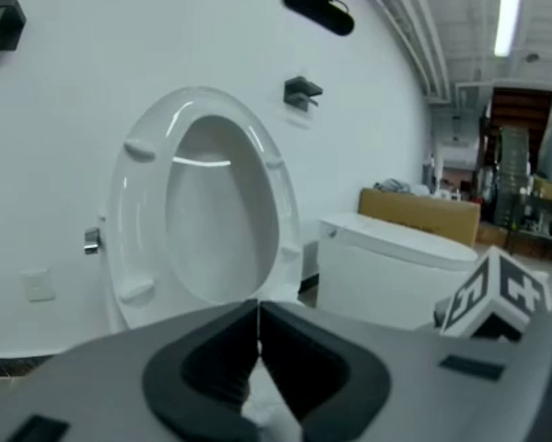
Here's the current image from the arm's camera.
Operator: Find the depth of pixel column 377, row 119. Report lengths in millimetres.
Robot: 1446
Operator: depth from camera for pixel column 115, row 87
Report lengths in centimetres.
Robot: 37.7
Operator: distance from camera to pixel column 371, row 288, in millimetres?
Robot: 833
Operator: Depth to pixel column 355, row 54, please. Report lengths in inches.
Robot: 43.0
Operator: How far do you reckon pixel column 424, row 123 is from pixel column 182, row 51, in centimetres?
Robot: 336.1
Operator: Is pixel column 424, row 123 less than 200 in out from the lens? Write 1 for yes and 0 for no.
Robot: 1
